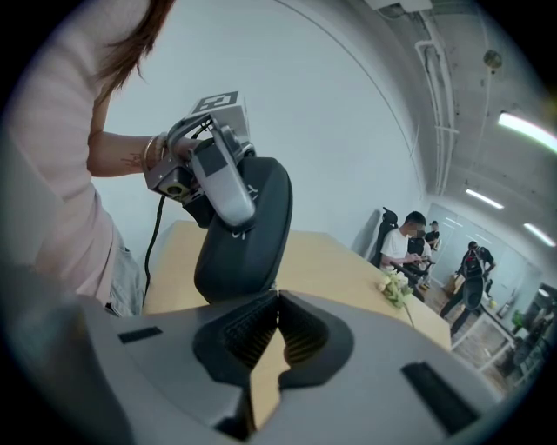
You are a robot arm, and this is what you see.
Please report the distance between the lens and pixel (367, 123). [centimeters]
The range from the camera to pixel (367, 123) is 77.2 centimeters.

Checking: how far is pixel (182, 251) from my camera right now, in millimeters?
From where the picture was taken, pixel (182, 251) is about 372 millimeters away.

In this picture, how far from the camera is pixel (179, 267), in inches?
The distance from the camera to pixel (179, 267) is 12.3 inches.

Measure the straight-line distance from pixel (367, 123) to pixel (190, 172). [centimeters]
The distance of pixel (367, 123) from pixel (190, 172) is about 126.4 centimeters.

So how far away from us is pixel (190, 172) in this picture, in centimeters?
Pixel (190, 172) has a depth from the camera of 14.1 centimeters.

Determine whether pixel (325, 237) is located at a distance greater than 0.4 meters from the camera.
yep

